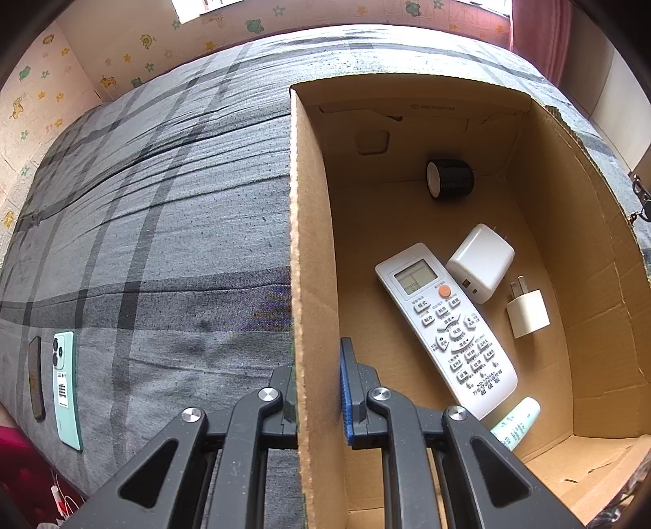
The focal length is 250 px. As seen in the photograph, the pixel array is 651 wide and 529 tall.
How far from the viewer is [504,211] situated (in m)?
0.20

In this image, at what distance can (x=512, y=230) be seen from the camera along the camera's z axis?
0.619 ft

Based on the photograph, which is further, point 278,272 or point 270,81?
point 270,81

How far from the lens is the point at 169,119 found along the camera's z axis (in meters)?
0.37

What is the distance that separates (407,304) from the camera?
0.539 feet

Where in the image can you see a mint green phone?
[65, 387]

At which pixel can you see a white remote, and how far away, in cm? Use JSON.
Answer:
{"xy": [446, 330], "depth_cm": 15.0}

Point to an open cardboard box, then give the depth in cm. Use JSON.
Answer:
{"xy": [313, 244], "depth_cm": 9.9}

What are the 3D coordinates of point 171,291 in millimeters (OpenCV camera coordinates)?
(-144, 10, 211)

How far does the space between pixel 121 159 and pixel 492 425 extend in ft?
2.24

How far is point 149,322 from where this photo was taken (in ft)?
0.66

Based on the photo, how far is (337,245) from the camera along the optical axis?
0.675 feet

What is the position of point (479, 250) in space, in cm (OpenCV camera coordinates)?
(11.7, -2.3, 15.9)

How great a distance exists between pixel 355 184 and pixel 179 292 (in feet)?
0.65

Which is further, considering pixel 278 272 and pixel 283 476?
pixel 278 272

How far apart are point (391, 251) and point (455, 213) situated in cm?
7.8

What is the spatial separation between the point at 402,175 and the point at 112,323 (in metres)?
0.34

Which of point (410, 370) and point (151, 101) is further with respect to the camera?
point (151, 101)

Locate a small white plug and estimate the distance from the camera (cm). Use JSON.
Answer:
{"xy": [528, 313], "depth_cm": 13.7}

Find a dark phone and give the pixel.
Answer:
(36,377)

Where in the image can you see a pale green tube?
[515,423]

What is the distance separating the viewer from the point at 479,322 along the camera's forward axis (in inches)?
5.76

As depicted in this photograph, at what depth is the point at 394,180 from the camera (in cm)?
22.4
